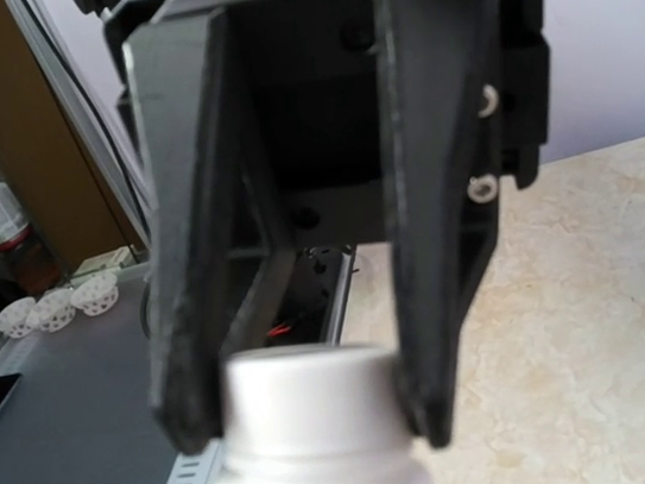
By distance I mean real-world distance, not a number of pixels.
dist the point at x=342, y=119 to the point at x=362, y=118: 0.2 inches
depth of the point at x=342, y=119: 5.2 inches
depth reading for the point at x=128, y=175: 30.9 inches
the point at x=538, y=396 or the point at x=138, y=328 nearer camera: the point at x=538, y=396
